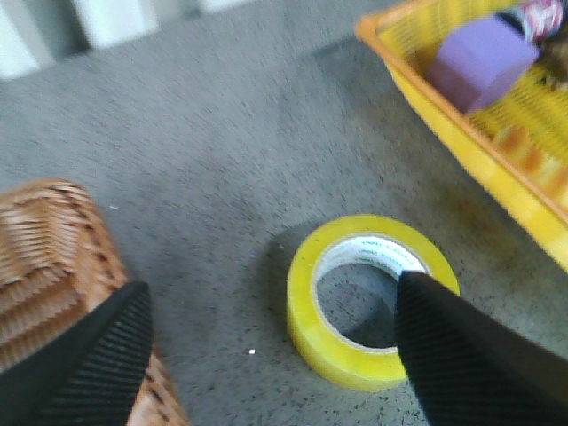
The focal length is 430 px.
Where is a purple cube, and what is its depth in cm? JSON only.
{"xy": [484, 57], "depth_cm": 39.5}
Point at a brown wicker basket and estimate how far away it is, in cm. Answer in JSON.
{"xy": [62, 266], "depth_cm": 32.4}
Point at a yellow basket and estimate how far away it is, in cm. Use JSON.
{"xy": [511, 144], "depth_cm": 36.7}
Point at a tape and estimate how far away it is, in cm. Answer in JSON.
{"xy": [383, 243], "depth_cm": 30.4}
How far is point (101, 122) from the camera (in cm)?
42.1
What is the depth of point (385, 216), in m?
0.374
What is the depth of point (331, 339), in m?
0.259
